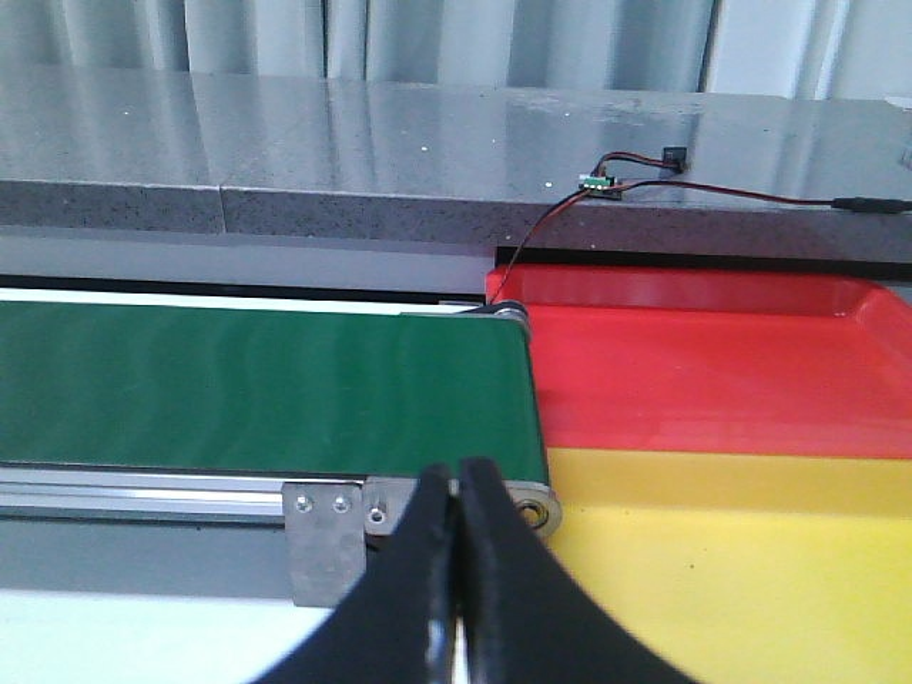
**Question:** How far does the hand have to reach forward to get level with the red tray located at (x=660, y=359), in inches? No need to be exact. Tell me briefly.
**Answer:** Roughly 15 inches.

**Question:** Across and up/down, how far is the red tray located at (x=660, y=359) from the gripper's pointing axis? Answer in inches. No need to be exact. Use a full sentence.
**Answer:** It's 6 inches right and 5 inches down in the gripper's frame.

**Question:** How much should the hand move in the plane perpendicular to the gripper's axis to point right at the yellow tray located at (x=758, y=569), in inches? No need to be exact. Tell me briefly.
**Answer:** Just 6 inches right and 6 inches down.

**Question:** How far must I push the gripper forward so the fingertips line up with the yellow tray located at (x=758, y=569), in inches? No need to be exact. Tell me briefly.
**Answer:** Estimated 7 inches.

